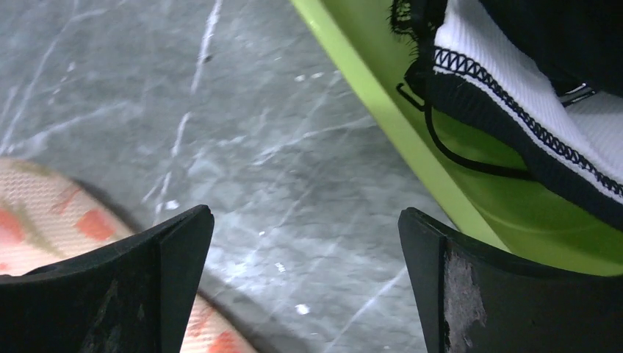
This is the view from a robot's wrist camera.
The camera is 19.4 centimeters above the work surface.
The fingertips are 4.9 centimeters off the work surface.
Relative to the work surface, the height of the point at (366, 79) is 8.4 centimeters.
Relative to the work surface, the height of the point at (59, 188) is 3.2 centimeters.
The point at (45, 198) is 3.7 centimeters above the work surface.
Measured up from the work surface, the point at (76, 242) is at 3.2 centimeters.
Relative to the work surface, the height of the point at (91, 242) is 2.9 centimeters.
